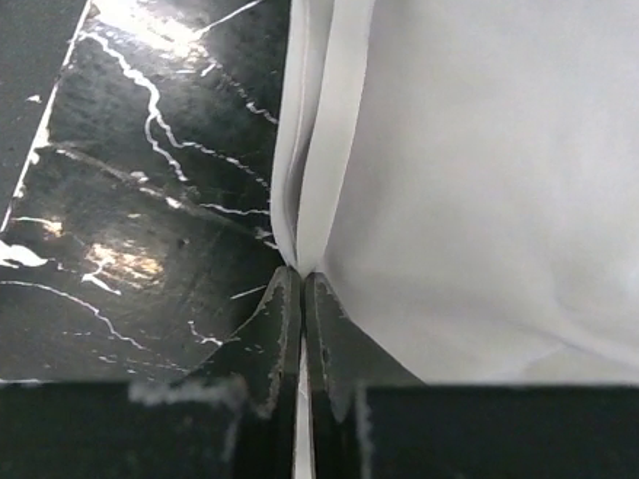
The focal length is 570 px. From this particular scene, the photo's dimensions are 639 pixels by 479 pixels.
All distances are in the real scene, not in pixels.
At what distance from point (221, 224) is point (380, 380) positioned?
0.085 metres

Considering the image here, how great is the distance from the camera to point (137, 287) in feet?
0.514

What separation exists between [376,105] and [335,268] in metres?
0.046

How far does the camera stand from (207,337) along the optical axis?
0.543 ft

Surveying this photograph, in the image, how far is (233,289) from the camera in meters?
0.160

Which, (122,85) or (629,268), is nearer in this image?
(122,85)

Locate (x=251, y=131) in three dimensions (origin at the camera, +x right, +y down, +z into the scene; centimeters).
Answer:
(-1.7, -2.7, 14.3)

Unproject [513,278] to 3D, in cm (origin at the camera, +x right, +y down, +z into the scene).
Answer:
(5.5, 1.1, 16.3)

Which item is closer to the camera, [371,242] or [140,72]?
[140,72]

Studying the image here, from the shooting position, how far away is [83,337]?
0.161 meters

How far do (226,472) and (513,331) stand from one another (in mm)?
149

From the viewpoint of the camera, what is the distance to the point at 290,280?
13.1cm

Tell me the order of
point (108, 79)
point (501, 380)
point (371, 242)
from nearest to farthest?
point (108, 79) < point (371, 242) < point (501, 380)

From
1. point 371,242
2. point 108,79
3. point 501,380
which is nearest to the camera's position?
point 108,79

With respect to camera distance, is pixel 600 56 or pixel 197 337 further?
pixel 197 337

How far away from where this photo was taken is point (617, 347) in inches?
6.91

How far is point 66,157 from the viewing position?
140mm

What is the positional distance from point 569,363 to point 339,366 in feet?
0.392

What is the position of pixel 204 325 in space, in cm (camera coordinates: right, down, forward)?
(-3.3, 2.4, 16.4)

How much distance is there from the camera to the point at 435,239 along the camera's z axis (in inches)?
6.18

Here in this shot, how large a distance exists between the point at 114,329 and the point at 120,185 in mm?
43

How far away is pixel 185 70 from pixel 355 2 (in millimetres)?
44

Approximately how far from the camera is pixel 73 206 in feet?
0.478
